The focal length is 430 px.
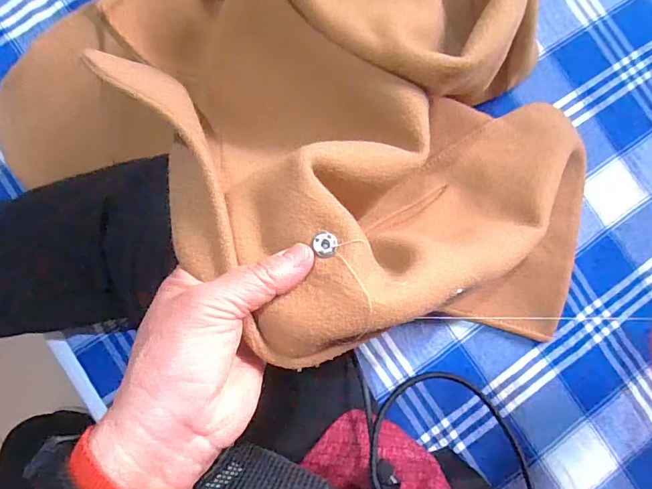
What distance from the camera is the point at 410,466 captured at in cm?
35.3

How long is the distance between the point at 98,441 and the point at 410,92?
274 mm

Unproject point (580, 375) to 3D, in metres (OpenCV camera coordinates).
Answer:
(0.277, 0.143, 0.473)

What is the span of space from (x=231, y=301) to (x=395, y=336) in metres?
0.29

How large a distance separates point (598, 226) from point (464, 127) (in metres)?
0.20

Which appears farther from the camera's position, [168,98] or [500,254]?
[500,254]

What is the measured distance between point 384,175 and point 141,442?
19.9 cm

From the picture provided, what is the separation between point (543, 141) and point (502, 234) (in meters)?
0.16

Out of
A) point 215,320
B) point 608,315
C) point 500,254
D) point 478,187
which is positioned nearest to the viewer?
point 215,320

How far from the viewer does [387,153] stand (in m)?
0.28

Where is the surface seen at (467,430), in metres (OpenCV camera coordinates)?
(0.148, 0.194, 0.452)

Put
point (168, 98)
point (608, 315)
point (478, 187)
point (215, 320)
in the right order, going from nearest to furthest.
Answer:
point (215, 320) < point (168, 98) < point (478, 187) < point (608, 315)

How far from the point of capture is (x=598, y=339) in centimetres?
47.8

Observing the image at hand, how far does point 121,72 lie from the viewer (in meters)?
0.28

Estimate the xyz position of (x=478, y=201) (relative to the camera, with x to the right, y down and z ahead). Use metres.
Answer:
(0.150, -0.042, 0.424)

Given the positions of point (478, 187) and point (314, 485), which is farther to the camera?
point (478, 187)

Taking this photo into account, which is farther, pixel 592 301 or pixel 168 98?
pixel 592 301

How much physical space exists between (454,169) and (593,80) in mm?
233

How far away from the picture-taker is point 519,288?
1.542ft

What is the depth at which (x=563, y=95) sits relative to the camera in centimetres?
51.4

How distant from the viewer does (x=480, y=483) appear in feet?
1.48

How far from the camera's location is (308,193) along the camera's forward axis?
227mm

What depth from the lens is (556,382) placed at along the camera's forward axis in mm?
470
